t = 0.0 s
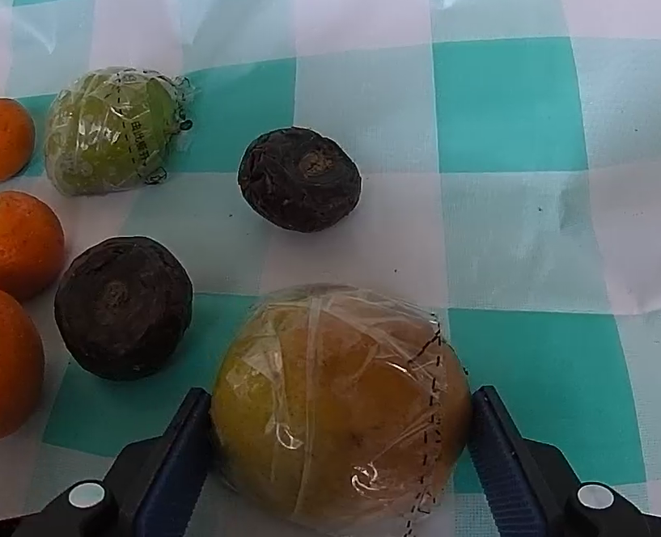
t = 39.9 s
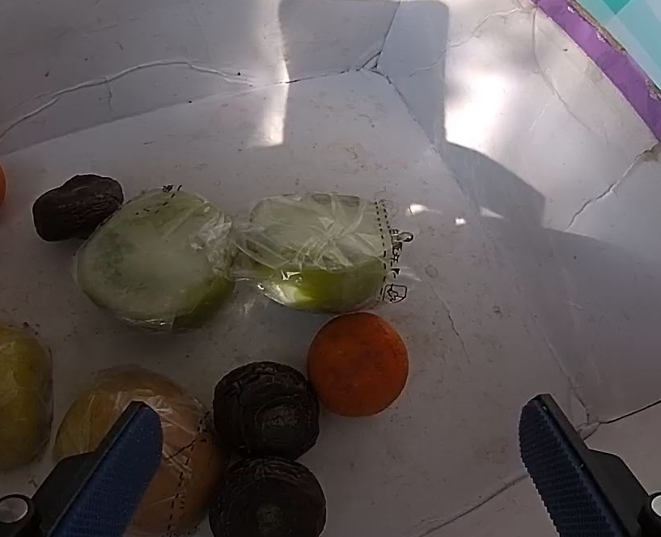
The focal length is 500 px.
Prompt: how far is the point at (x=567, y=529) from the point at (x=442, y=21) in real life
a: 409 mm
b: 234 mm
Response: b

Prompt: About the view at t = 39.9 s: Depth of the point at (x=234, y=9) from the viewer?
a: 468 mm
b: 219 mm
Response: b

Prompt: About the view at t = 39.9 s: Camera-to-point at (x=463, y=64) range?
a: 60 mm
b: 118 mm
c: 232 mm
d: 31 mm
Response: c

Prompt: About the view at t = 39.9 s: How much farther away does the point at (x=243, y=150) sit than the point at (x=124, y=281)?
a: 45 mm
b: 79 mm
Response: b

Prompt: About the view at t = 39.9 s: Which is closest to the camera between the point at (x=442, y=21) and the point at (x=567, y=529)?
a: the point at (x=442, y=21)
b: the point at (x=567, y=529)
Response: b

